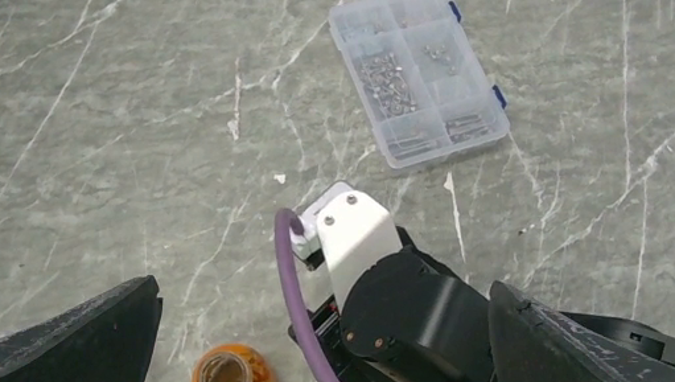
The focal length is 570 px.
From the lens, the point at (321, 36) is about 68 centimeters away.
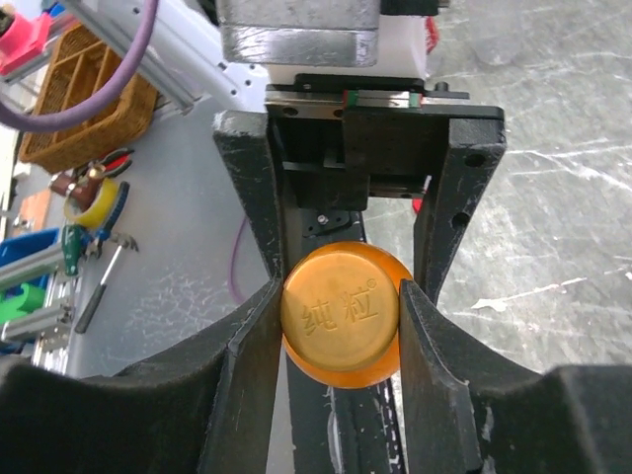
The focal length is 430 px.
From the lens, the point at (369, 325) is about 13 centimeters away.
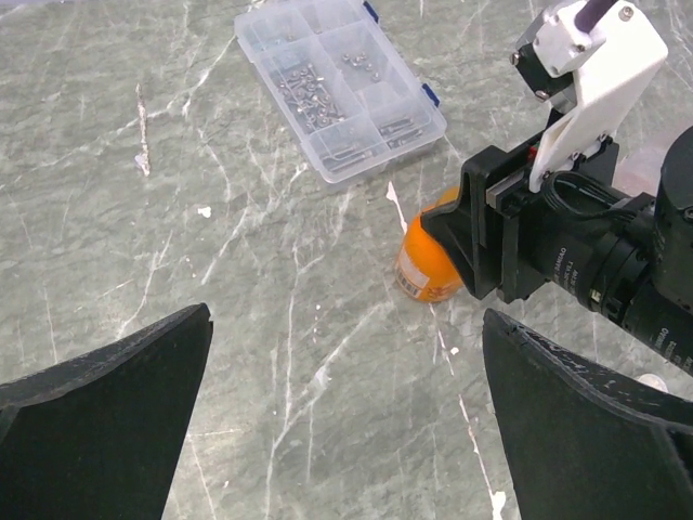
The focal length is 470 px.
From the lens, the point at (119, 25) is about 50 centimeters away.
